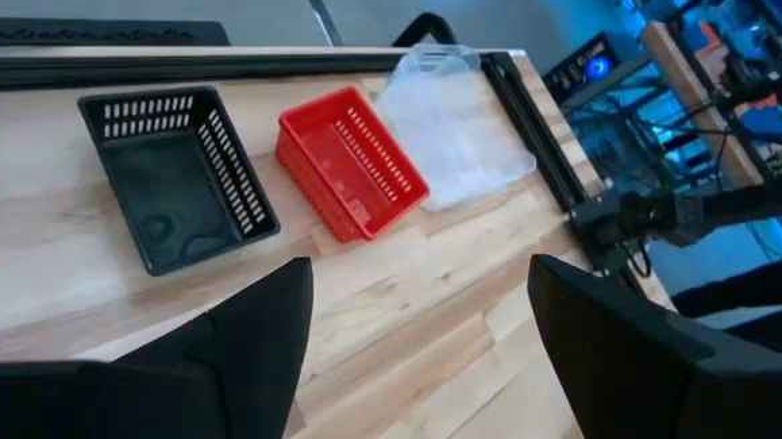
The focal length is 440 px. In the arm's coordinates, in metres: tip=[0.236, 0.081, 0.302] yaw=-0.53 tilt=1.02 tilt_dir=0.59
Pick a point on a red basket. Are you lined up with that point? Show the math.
Red basket: pixel (342, 157)
Where the gripper would land if it went straight down: (159, 395)
Error right in the image: about 0.140 m
Error up in the image: about 0.272 m
Image right, in the arm's axes = (cos(yaw), sin(yaw)) = (cos(-0.53), sin(-0.53)) = (0.863, -0.506)
Image up, in the arm's axes = (-sin(yaw), cos(yaw)) = (0.506, 0.863)
Move = error right * image right + error up * image up = 0.140 * (0.863, -0.506) + 0.272 * (0.506, 0.863) = (0.258, 0.164) m
New position = tip + move = (0.236, 0.081) + (0.258, 0.164) = (0.494, 0.245) m
Distance to move = sqrt(0.258^2 + 0.164^2) = 0.306 m
Lined up (within 0.02 m)? 0.306 >= 0.02, so no
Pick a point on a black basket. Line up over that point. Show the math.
Black basket: pixel (195, 204)
Where the gripper would land if it went straight down: (159, 395)
Error right in the image: about -0.008 m (measured in the arm's xy plane; from this camera angle, the point appears right of the landing spot)
Error up in the image: about 0.164 m
Image right, in the arm's axes = (cos(yaw), sin(yaw)) = (cos(-0.53), sin(-0.53)) = (0.863, -0.506)
Image up, in the arm's axes = (-sin(yaw), cos(yaw)) = (0.506, 0.863)
Move = error right * image right + error up * image up = -0.008 * (0.863, -0.506) + 0.164 * (0.506, 0.863) = (0.076, 0.146) m
New position = tip + move = (0.236, 0.081) + (0.076, 0.146) = (0.312, 0.227) m
Distance to move = sqrt(0.076^2 + 0.146^2) = 0.165 m
Lined up before moving (within 0.02 m)? 0.165 >= 0.02, so no
